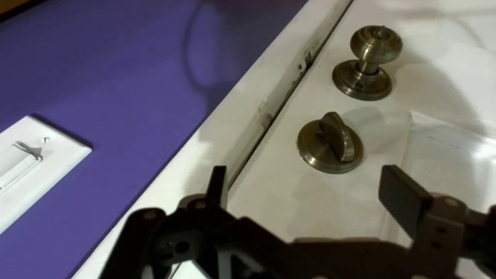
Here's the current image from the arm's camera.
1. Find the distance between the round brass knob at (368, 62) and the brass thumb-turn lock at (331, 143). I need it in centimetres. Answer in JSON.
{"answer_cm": 10.4}
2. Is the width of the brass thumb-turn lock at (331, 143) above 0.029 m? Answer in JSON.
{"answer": true}
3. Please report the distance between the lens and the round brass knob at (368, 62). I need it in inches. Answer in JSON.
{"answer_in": 11.7}
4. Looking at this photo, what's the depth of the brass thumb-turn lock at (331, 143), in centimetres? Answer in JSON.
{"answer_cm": 26.2}
